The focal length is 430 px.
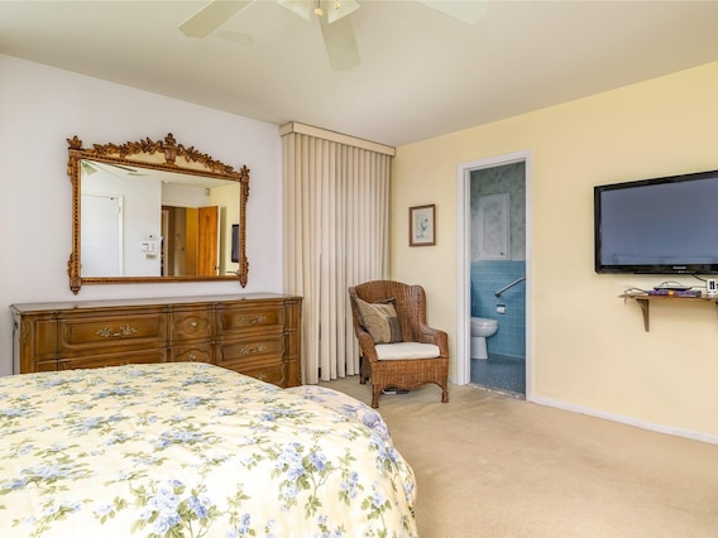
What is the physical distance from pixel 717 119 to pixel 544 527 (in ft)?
8.81

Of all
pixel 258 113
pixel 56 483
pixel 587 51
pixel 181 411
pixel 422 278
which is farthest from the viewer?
pixel 422 278

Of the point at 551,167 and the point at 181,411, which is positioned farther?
the point at 551,167

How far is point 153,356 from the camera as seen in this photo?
9.23 feet

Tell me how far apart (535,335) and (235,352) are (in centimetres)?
244

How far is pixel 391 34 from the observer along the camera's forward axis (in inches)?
94.0

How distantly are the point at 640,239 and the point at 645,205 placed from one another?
24cm

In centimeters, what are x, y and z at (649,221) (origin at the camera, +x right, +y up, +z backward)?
(199, 33, -286)

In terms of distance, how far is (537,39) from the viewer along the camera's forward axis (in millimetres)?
2413

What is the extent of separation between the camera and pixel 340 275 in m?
4.36

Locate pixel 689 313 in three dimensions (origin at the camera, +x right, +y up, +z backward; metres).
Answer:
(2.21, -0.30, -2.77)

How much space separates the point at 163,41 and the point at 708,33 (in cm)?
310

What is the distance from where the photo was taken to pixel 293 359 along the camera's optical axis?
139 inches

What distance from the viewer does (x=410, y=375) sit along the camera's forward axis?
136 inches

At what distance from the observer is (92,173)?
304 centimetres

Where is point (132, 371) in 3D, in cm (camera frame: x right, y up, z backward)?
(-95, -43, -181)

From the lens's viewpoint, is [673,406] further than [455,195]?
No

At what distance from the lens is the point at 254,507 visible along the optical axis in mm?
933

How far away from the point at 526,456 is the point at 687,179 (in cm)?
204

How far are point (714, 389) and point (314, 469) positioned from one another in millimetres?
2893

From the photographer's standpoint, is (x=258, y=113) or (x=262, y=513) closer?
(x=262, y=513)

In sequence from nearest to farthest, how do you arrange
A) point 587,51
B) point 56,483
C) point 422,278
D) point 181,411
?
point 56,483, point 181,411, point 587,51, point 422,278

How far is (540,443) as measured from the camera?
2678 mm
